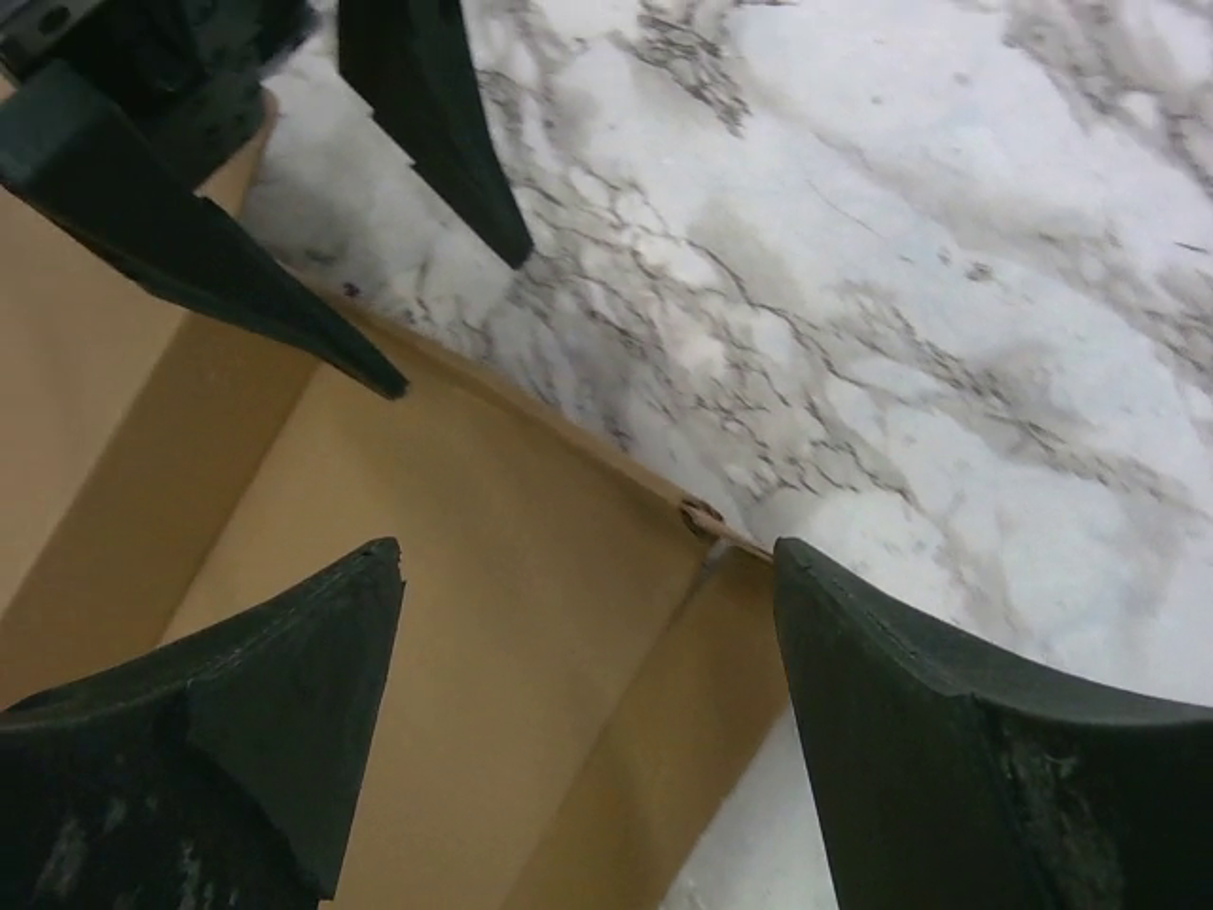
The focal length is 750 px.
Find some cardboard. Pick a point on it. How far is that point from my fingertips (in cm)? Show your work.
Where the fingertips would meet: pixel (583, 558), depth ~ 14.9 cm
Cardboard: pixel (588, 687), depth ~ 26.3 cm
Ahead = object depth - fingertip depth = 26.3 - 14.9 = 11.4 cm
Right of the fingertips ~ -0.3 cm
Down from the fingertips ~ 6.1 cm
Distance = sqrt(ahead**2 + right**2 + down**2) = sqrt(11.4**2 + (-0.3)**2 + 6.1**2) = 12.9 cm
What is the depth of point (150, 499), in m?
0.28
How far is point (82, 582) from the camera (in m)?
0.27
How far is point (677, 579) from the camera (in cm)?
26.2
